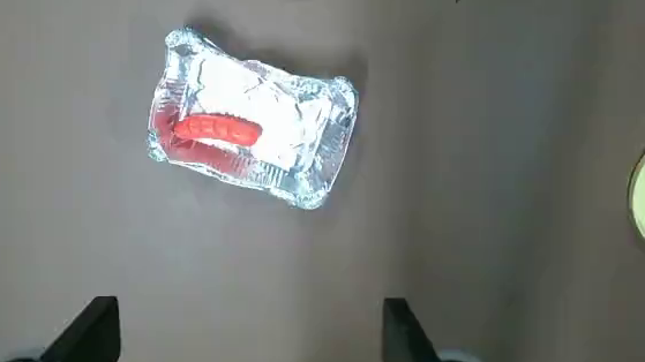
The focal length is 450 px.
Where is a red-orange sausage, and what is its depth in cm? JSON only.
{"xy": [231, 129], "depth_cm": 53.3}
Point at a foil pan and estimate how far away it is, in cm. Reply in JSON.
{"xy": [254, 125], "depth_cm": 53.5}
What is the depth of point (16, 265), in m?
0.607
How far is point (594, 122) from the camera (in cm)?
53.3
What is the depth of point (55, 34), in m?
0.534
